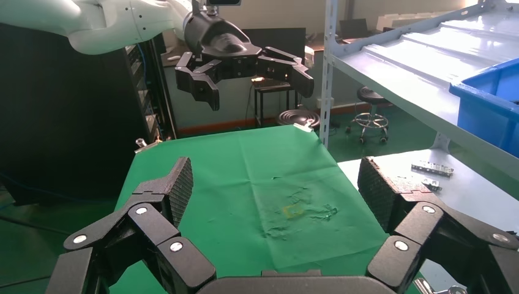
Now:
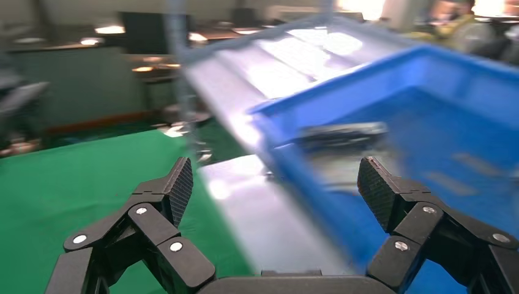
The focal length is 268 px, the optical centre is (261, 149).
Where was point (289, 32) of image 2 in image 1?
[444, 24]
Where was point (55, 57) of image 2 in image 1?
hidden
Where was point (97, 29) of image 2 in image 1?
hidden
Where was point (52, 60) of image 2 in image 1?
hidden
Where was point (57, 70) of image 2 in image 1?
hidden
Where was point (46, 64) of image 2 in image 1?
hidden
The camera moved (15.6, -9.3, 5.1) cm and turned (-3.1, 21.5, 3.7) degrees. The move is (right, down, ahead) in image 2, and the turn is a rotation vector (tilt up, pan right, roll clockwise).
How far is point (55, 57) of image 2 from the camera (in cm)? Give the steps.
Match in image 1: hidden, so can't triangulate
Depth ≈ 196.4 cm
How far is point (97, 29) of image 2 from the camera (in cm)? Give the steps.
Match in image 1: hidden, so can't triangulate
Depth ≈ 215.4 cm
